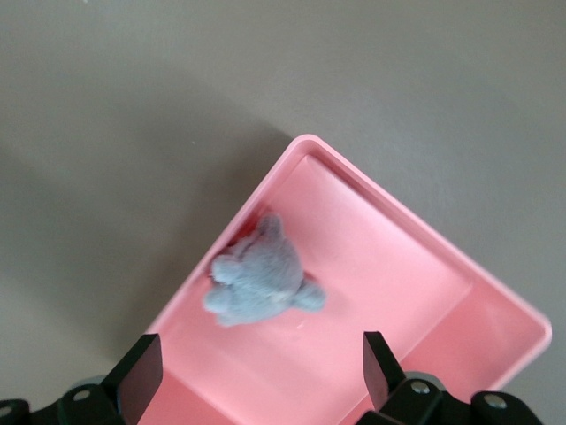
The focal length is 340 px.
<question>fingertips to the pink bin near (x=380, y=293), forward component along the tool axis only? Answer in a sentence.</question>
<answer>The approach depth from the fingertips to the pink bin near (x=380, y=293) is about 18.8 centimetres.</answer>
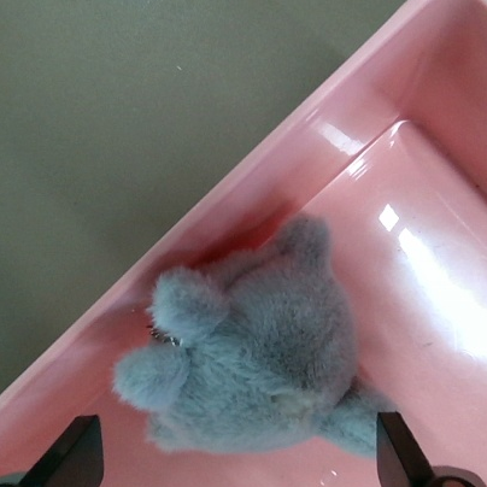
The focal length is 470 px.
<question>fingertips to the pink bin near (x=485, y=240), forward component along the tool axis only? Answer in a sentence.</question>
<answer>The approach depth from the fingertips to the pink bin near (x=485, y=240) is about 6.0 centimetres.</answer>
